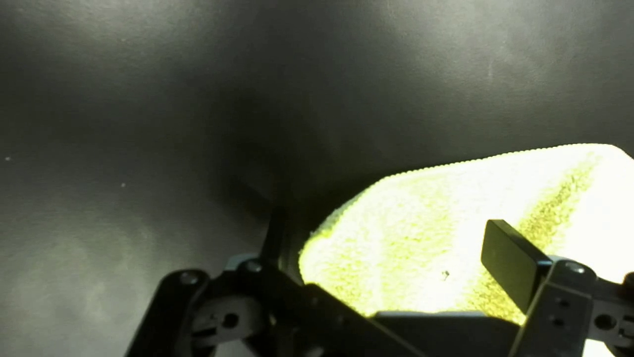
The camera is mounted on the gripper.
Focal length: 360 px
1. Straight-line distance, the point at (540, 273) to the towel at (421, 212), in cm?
5.6 centimetres.
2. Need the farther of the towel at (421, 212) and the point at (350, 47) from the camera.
The towel at (421, 212).
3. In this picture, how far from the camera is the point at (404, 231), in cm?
16.8 centimetres.
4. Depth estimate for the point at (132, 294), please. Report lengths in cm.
15.4 centimetres.
